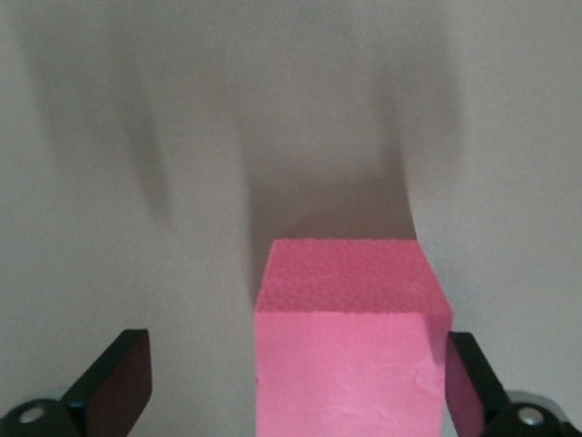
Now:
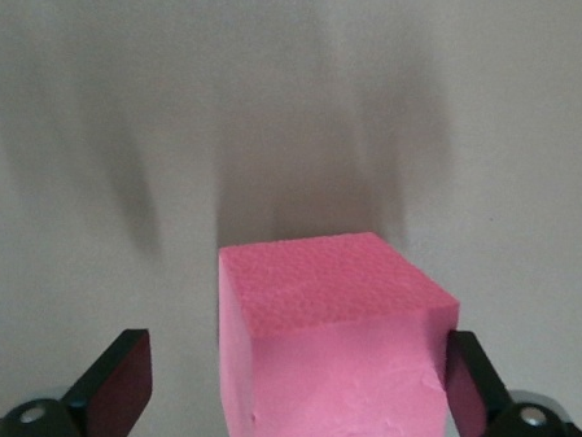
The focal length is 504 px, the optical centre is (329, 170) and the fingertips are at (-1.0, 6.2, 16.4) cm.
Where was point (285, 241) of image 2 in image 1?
[332, 240]
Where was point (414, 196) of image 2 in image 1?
[437, 195]
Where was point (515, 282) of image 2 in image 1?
[532, 287]
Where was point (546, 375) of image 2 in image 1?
[559, 377]
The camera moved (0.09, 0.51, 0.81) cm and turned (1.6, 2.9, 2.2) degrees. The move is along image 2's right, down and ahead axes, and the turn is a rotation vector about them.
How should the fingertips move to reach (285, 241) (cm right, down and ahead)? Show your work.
In image 1: (332, 240)
Lens distortion: too large to triangulate
Depth by eye ~ 18.3 cm
Right of the camera = (x - centre x) * depth / focal length = (285 - 329) * 18.3 / 504 = -1.6 cm
Down from the camera = (y - centre y) * depth / focal length = (241 - 170) * 18.3 / 504 = 2.6 cm
From the fingertips = (right, down, depth) - fingertips = (-1.6, 2.6, 18.3) - (-1.0, 6.2, 16.4) = (-0.6, -3.6, 1.9) cm
Between the fingers? no
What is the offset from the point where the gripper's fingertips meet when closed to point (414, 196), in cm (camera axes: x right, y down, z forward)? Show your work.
In image 1: (437, 195)
Lens distortion: small
Corrected for the turn = (437, 195) rotated by (-1.6, -2.9, -2.2) degrees = (412, 205)
Disparity in y = 205 - 196 = 9 px, too small to triangulate
Depth by eye ~ 19.0 cm
Right of the camera = (x - centre x) * depth / focal length = (414 - 329) * 19.0 / 504 = 3.2 cm
Down from the camera = (y - centre y) * depth / focal length = (196 - 170) * 19.0 / 504 = 1.0 cm
From the fingertips = (right, down, depth) - fingertips = (3.2, 1.0, 19.0) - (-1.0, 6.2, 16.4) = (4.2, -5.2, 2.6) cm
Between the fingers? no
